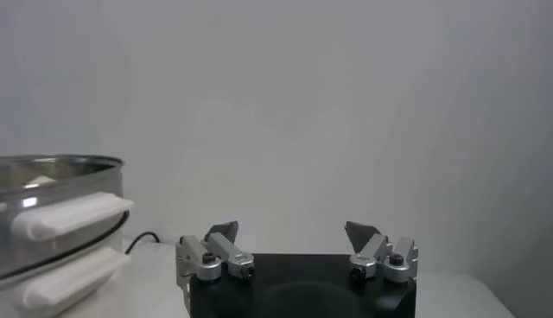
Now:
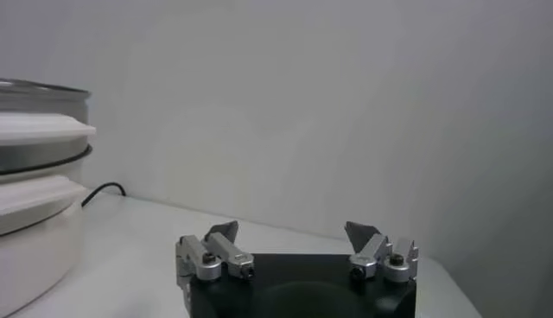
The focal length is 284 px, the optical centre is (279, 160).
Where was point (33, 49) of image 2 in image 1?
[67, 116]
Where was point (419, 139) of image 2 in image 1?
[441, 158]
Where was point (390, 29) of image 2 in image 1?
[396, 56]
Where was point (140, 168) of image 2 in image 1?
[171, 214]
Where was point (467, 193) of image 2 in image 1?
[499, 206]
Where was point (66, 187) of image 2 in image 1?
[113, 258]
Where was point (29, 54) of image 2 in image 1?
[64, 121]
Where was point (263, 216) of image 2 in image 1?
[294, 249]
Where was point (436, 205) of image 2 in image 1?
[469, 222]
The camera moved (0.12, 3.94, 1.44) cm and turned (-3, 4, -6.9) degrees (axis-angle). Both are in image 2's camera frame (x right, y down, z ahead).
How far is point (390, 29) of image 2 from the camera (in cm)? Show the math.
Match in image 1: (396, 56)
Lens distortion: small
With the camera's turn undone = (396, 56) rotated by (3, -4, 6.9) degrees = (388, 56)
Disparity in y = 56 − 29 = 27 px
Pixels from centre = 56 − 160 = -104 px
Depth = (focal length × move down − pixels from centre × move ahead) / disparity = (284 × 3.94 − (-104) × 1.44) / 27 = (1118.96 − (-149.76)) / 27 = 1268.72 / 27 = 47.0 cm
